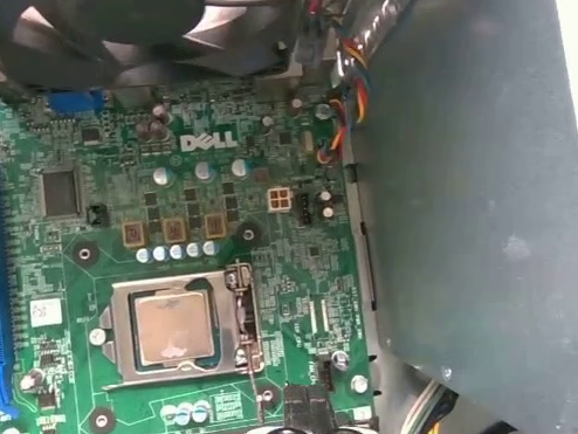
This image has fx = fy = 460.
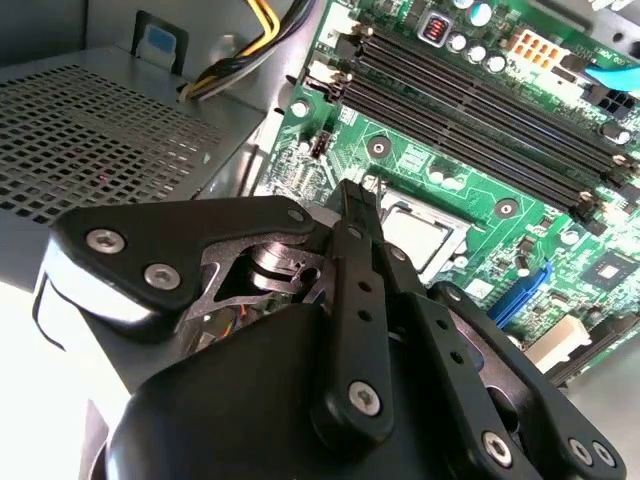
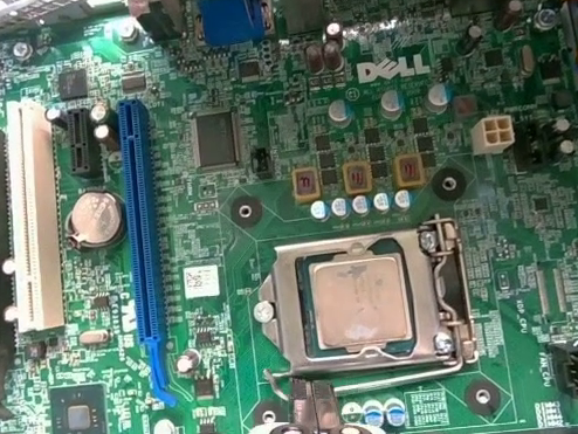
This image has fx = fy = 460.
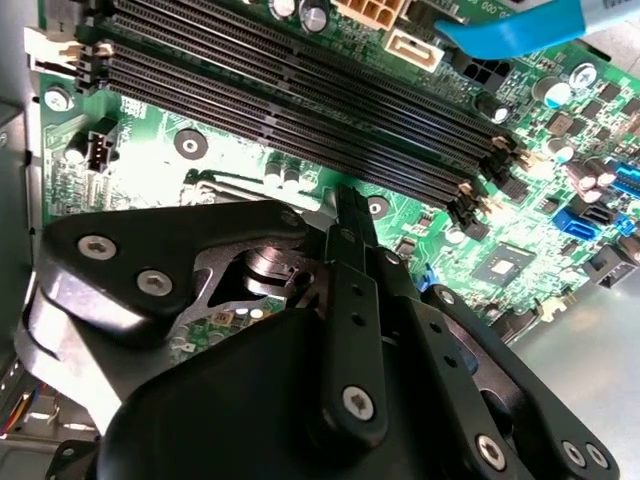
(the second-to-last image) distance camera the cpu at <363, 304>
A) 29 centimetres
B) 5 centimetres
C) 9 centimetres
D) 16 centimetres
D
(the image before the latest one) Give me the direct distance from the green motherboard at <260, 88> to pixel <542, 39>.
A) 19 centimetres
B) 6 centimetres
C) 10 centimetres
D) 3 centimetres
C
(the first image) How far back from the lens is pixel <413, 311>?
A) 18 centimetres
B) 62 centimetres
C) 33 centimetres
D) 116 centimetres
A
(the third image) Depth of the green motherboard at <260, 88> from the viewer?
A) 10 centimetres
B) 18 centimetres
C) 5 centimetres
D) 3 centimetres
B
